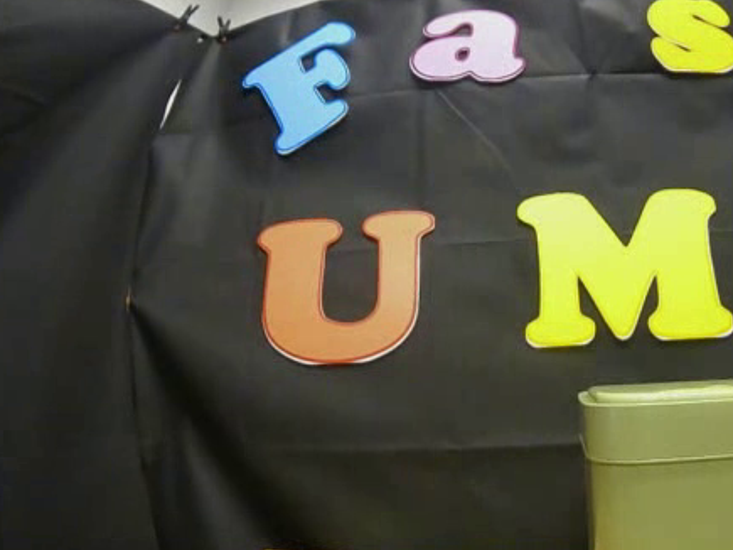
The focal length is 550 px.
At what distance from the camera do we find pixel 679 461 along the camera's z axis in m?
0.289

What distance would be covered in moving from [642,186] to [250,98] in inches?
31.52

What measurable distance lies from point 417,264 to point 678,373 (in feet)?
1.529

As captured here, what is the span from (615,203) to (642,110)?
0.223 meters

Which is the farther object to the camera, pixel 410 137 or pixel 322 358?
pixel 410 137

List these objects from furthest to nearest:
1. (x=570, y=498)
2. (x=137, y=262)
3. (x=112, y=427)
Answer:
(x=137, y=262) > (x=112, y=427) > (x=570, y=498)

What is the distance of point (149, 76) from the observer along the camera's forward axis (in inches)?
40.85

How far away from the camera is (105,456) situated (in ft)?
2.578

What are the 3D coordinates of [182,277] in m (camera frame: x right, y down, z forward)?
(-0.334, -0.010, 0.947)

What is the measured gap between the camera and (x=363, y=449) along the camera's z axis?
0.812 meters

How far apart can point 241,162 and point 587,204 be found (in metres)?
0.650

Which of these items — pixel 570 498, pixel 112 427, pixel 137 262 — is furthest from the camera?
pixel 137 262

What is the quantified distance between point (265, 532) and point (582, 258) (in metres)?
0.749

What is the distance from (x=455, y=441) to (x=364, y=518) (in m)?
0.211

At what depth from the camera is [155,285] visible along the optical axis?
940 mm

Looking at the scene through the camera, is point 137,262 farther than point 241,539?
Yes

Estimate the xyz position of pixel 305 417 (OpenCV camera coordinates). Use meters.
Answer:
(-0.105, 0.255, 0.848)

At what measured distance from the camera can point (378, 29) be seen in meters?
1.083

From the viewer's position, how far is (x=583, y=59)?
919 millimetres

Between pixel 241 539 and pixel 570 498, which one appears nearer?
pixel 570 498

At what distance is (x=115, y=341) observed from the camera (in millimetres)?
877

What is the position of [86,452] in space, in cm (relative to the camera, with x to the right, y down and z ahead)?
(-47.7, 28.2, 76.0)

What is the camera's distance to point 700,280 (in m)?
0.725
